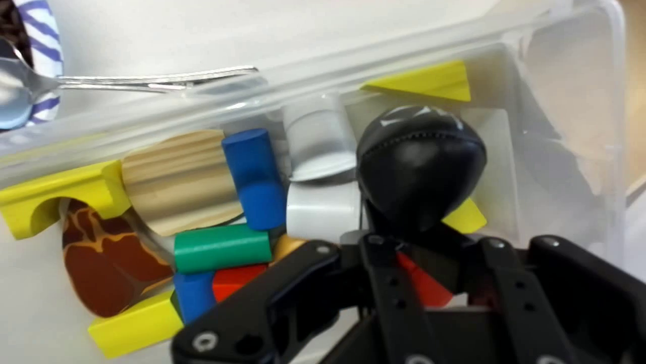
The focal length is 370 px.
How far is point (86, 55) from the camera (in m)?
0.219
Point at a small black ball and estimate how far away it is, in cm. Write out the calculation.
Location: (421, 167)
Opposite edges: (368, 203), (465, 122)
Span in the image = √((465 - 368)² + (203 - 122)²) = 126 px
Physical span ≈ 4.6 cm
Depth = focal length · physical span / span in the image = 370 · 4.6 / 126 = 13.5 cm
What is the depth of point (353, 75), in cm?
24.0
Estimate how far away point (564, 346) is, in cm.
7.3
